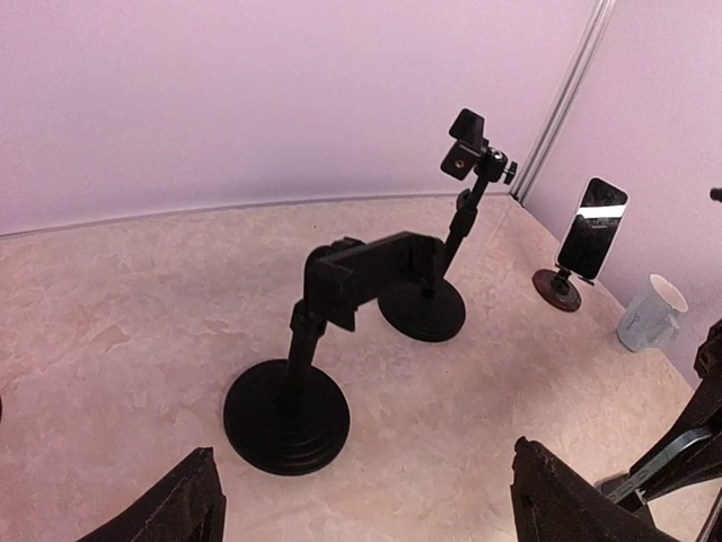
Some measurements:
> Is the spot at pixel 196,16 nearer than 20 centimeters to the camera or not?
no
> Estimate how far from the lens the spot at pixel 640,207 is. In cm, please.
63.6
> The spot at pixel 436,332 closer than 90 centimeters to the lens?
yes
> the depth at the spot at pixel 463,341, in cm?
46.5
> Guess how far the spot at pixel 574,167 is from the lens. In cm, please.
75.3
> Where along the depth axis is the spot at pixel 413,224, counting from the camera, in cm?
63.4
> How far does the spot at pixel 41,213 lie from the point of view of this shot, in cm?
42.2
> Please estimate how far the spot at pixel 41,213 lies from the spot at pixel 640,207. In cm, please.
100.5
